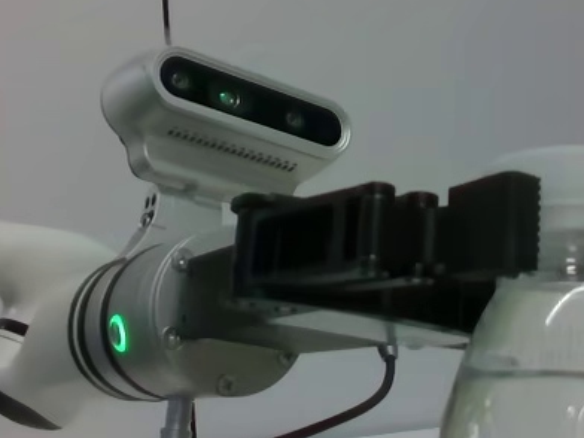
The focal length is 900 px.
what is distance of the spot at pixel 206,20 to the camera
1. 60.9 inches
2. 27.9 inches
2.
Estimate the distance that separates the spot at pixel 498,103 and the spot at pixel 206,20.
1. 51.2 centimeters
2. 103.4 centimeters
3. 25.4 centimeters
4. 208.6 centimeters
3.
